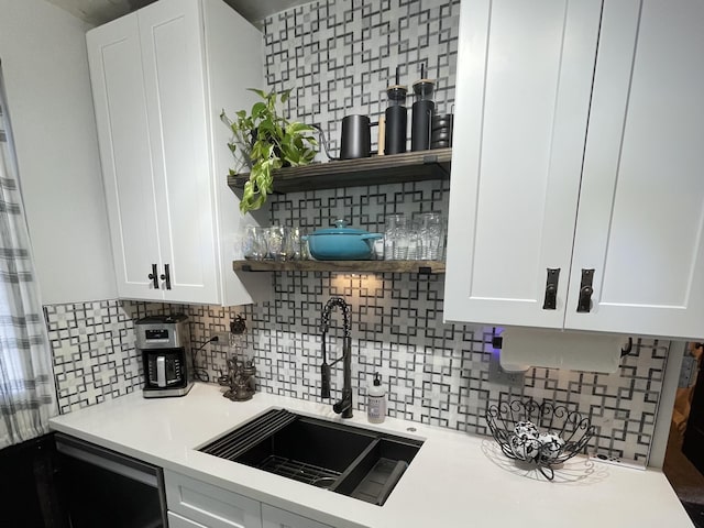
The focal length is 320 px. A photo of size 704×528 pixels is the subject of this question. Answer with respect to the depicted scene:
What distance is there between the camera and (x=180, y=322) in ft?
5.32

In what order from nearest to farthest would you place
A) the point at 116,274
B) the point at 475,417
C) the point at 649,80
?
1. the point at 649,80
2. the point at 475,417
3. the point at 116,274

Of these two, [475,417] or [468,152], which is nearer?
[468,152]

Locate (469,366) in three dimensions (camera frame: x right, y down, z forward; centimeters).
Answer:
(46, 40, 123)

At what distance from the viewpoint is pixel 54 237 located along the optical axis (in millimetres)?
1401

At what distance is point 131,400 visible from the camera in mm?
1583

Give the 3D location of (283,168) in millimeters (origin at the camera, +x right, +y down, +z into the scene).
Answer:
(-266, -369, 1229)

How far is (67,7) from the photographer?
140cm

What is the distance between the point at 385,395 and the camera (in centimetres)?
135

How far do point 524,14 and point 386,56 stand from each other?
577 millimetres

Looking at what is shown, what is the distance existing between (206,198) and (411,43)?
1005mm

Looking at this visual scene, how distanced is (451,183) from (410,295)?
531mm

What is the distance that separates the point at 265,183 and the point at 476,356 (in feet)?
3.42

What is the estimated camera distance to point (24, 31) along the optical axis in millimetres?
1295

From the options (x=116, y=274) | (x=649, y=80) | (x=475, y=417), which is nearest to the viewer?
(x=649, y=80)

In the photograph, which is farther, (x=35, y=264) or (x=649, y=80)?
(x=35, y=264)

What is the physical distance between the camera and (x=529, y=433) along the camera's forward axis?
3.39 feet

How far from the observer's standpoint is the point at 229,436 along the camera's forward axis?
1.27m

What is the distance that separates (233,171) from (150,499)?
1.31 m

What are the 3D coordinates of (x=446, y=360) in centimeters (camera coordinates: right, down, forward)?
(37, 38, 126)

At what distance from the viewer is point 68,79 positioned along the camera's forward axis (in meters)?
1.43

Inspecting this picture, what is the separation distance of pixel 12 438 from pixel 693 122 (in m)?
2.43

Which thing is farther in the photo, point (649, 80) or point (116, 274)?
point (116, 274)
